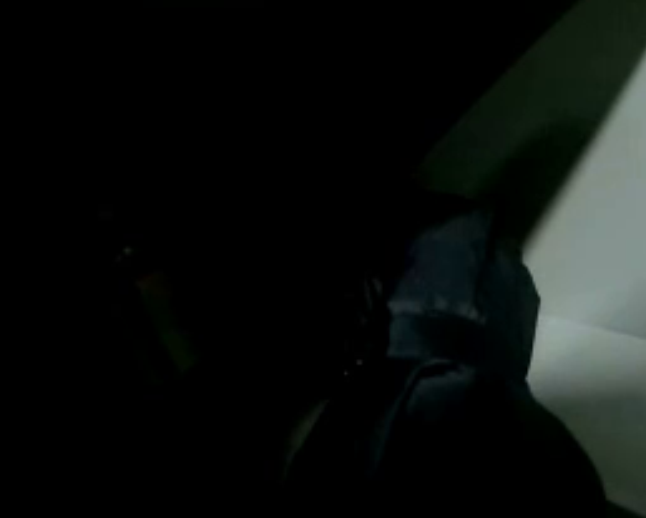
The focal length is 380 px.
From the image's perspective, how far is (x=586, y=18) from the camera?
11.4 cm

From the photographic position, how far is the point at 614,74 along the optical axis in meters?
0.113

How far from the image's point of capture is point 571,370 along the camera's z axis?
0.569 ft

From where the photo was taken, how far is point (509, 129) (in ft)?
0.577

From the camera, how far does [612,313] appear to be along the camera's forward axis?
0.494 feet

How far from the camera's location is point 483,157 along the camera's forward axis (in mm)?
200

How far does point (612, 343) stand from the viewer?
0.154 m

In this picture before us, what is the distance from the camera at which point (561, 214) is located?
0.162 meters

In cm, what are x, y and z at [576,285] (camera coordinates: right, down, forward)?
(13.0, 1.3, 16.7)

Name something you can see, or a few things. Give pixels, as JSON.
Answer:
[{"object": "umbrella", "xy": [463, 303]}]

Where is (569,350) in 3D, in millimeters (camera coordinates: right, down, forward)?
(135, 52, 178)
